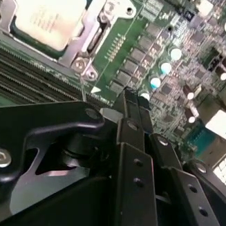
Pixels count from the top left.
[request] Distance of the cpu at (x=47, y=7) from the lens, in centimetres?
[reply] 18.9 cm
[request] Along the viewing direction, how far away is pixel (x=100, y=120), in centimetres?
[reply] 11.2 cm
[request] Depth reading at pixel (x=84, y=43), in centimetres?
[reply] 20.2 cm
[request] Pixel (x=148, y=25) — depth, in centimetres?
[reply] 19.5 cm
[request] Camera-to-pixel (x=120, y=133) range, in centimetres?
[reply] 10.9 cm
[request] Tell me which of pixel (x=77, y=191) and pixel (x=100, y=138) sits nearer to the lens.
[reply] pixel (x=77, y=191)
